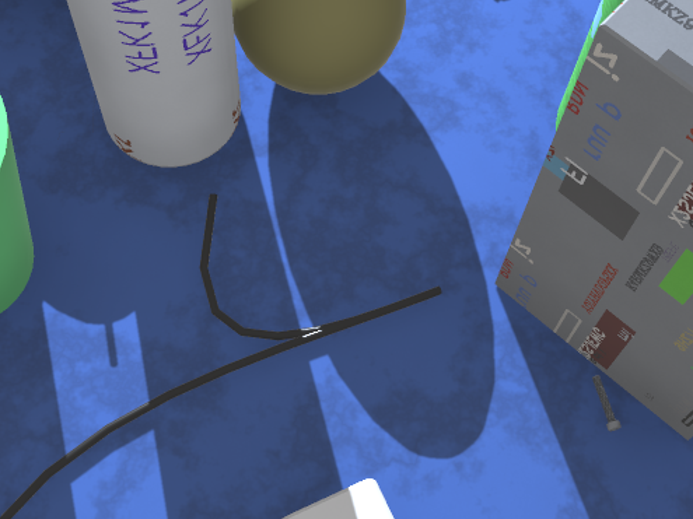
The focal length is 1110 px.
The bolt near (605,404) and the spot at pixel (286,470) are 11.4 cm apart.
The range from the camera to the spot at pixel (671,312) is 33.5 cm.
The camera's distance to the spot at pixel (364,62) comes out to 40.4 cm.
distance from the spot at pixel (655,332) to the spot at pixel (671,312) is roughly 1.7 cm
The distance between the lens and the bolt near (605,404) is 39.0 cm.
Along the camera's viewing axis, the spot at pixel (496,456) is 38.4 cm out.
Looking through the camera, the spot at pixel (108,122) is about 41.1 cm away.
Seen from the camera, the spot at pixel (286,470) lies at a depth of 38.0 cm.
